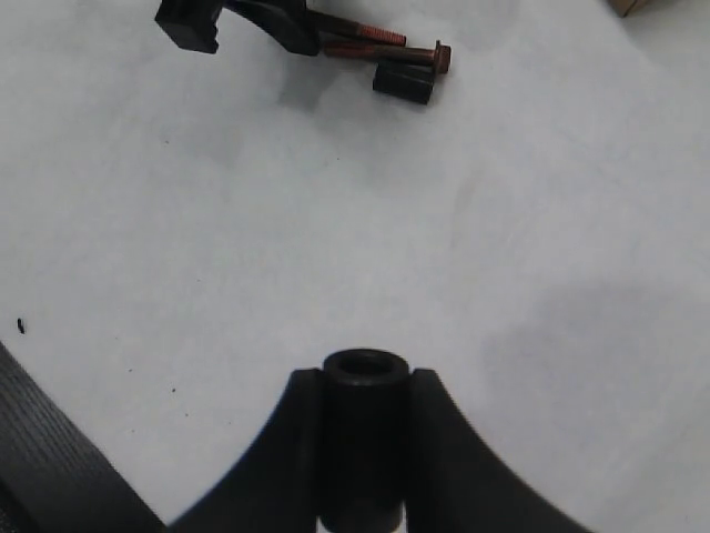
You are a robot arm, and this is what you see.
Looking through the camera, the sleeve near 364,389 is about 4.1 in away.
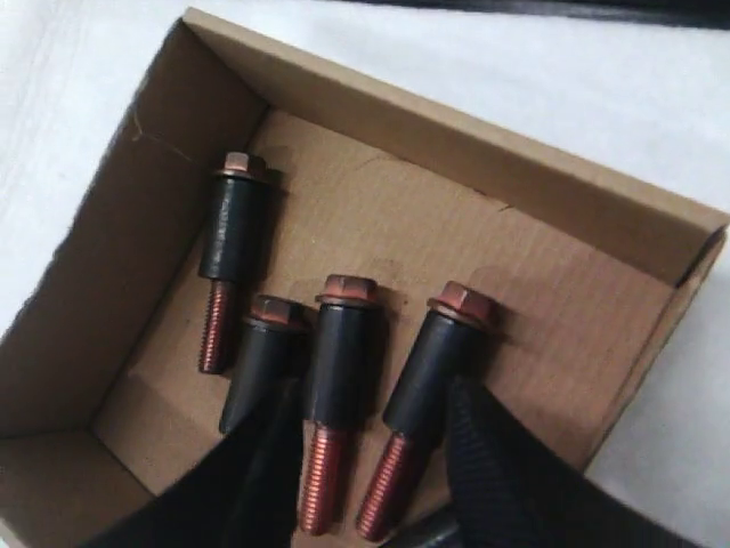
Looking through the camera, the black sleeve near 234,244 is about 7.4 in away.
